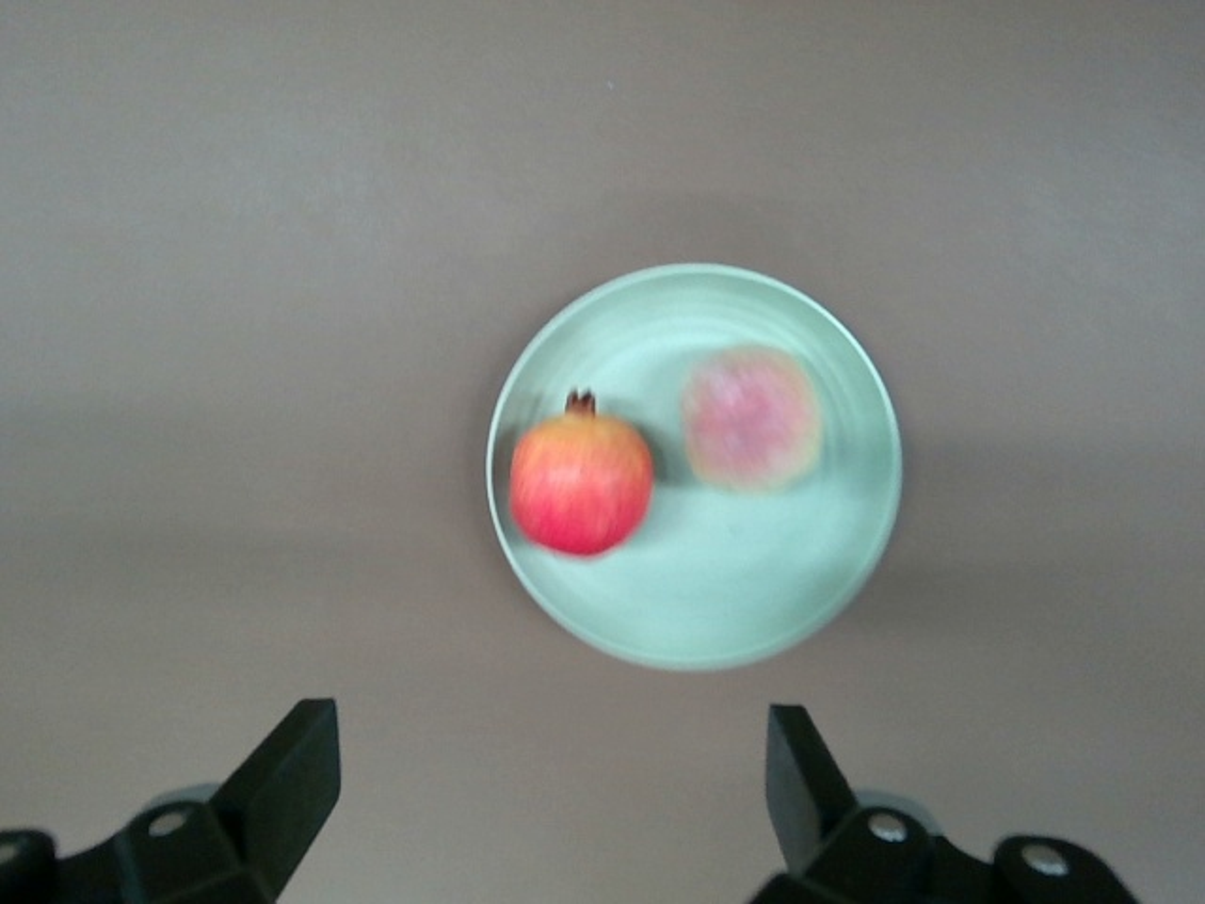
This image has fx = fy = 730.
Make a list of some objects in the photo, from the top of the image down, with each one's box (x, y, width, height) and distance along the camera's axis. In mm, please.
- mint green plate: [486, 264, 416, 406], 432 mm
- red pomegranate: [510, 390, 143, 166], 345 mm

